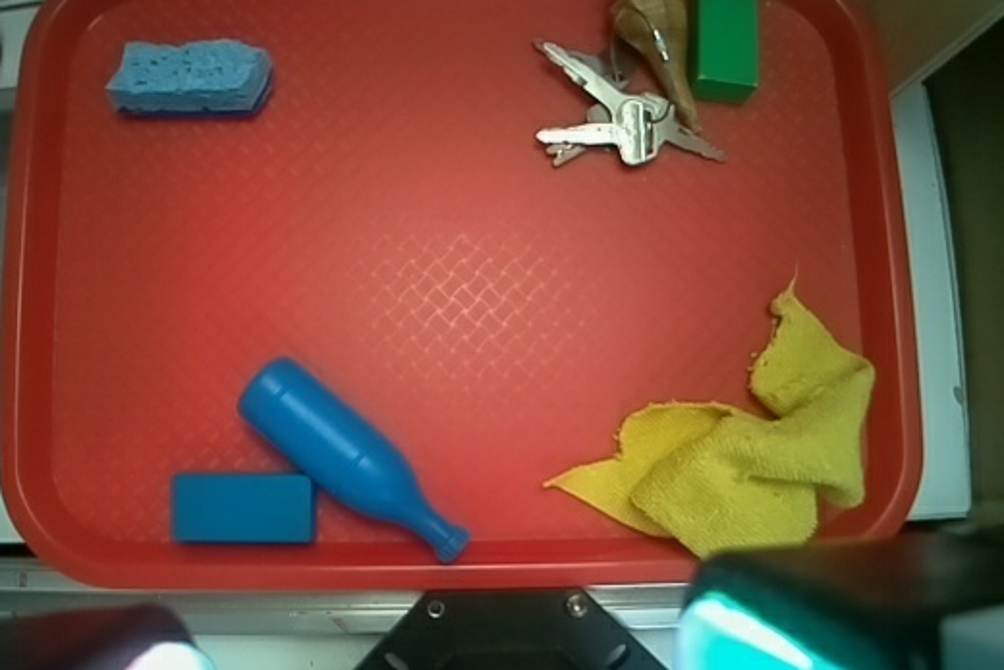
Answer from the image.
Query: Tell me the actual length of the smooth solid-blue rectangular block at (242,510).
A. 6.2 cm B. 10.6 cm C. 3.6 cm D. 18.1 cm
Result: A.
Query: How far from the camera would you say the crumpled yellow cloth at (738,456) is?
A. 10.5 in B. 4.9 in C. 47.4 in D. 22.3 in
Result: A.
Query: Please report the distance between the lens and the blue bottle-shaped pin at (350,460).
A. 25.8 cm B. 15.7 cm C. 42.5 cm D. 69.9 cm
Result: A.
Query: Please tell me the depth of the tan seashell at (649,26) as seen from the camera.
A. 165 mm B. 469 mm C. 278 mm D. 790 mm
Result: C.
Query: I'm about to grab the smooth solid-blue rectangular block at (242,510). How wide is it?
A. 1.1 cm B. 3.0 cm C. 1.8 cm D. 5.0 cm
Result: B.
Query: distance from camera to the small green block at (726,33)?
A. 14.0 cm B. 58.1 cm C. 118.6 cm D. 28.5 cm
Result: D.
